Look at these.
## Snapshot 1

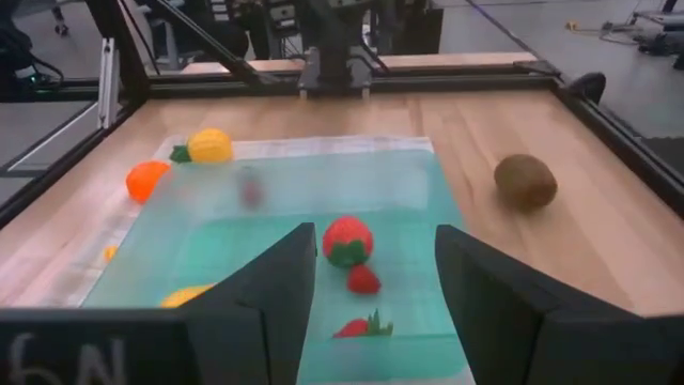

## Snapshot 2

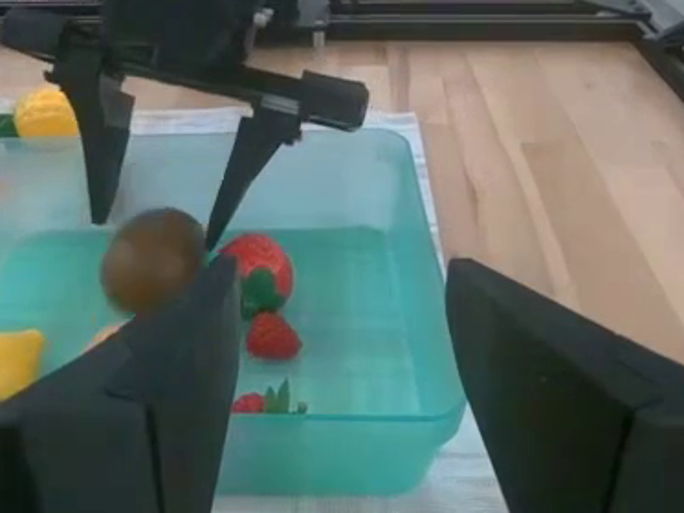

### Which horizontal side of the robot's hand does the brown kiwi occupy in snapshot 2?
Left

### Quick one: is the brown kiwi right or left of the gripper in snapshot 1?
Right

